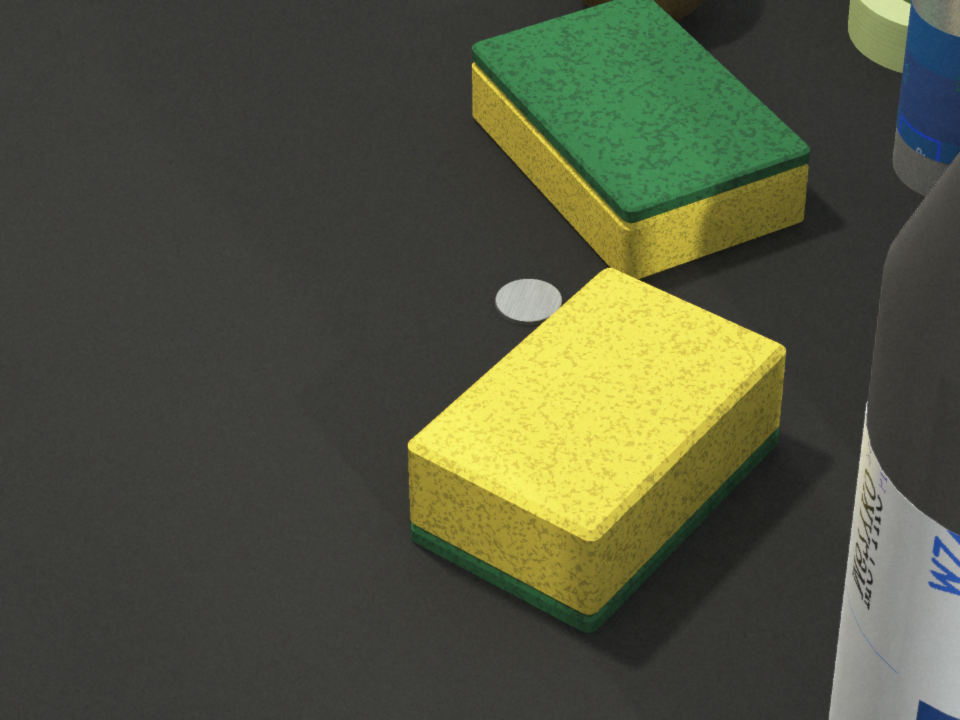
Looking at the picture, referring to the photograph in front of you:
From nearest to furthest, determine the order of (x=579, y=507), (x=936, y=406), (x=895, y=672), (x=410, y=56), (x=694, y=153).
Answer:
(x=936, y=406) < (x=895, y=672) < (x=579, y=507) < (x=694, y=153) < (x=410, y=56)

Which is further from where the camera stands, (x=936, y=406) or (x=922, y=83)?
(x=922, y=83)

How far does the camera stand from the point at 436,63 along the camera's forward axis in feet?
2.899

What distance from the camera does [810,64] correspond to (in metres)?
0.881

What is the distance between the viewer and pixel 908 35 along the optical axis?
2.636ft

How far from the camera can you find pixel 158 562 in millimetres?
703

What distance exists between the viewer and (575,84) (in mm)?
822

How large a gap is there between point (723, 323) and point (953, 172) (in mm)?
239

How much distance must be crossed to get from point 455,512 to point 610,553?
0.046 m

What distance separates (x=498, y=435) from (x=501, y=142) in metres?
0.180

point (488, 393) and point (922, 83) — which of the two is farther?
point (922, 83)

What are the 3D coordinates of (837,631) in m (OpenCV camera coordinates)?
(0.095, 0.072, 0.682)

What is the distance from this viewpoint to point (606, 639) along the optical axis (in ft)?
2.231

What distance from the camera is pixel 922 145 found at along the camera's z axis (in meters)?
0.814

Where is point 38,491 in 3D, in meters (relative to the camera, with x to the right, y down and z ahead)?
(-0.124, 0.037, 0.725)

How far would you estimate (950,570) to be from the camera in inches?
19.81

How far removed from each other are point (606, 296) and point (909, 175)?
0.146 meters
